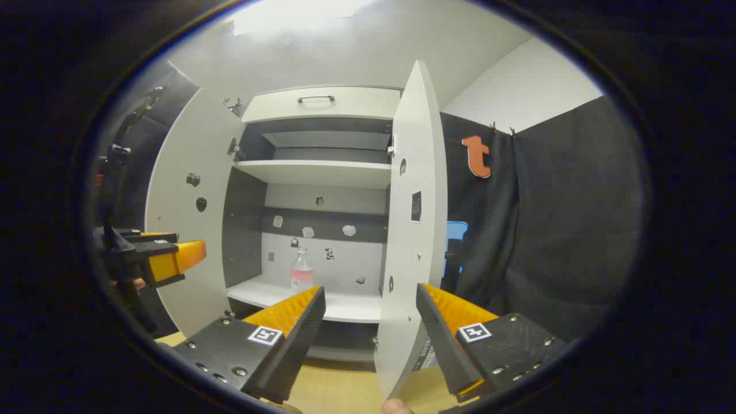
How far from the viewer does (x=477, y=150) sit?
78.7 centimetres

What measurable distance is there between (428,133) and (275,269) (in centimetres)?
75.9

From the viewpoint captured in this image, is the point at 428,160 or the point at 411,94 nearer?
the point at 428,160

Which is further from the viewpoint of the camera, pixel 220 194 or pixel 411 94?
pixel 220 194

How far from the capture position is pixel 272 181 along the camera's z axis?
667 mm

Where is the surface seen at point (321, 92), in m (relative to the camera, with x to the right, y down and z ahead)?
(-0.148, -0.425, 0.453)

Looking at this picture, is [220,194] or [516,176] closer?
[220,194]

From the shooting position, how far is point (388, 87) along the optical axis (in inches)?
18.71

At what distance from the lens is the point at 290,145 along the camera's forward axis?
0.67 meters

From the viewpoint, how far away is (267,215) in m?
0.68

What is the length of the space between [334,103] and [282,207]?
490 mm

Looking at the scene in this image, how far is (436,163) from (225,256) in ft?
1.95

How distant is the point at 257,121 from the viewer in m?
0.42

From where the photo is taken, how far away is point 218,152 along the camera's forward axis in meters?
0.34

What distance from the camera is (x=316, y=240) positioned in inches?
27.37

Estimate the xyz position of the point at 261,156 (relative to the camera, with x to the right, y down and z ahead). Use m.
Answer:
(-0.405, -0.237, 0.585)

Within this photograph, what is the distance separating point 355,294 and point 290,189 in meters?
0.52
